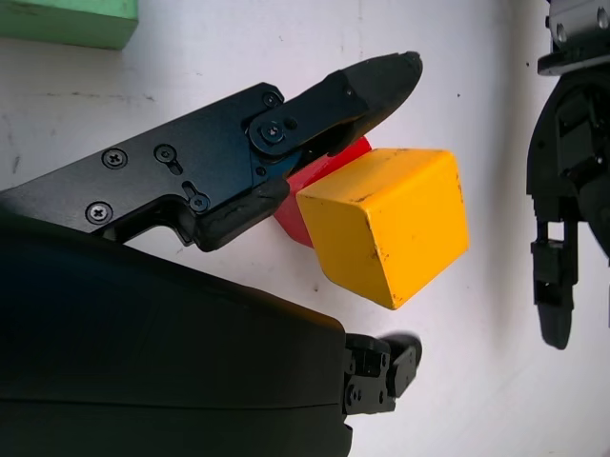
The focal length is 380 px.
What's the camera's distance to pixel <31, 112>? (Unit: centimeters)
About 14.8 cm
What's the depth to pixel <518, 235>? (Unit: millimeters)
About 369 mm
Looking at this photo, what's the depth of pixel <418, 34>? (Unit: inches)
About 9.8 in
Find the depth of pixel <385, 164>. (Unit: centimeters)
About 15.5 cm
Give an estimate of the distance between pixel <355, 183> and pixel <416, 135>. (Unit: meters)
About 0.142 m
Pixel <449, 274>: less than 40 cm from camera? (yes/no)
Yes
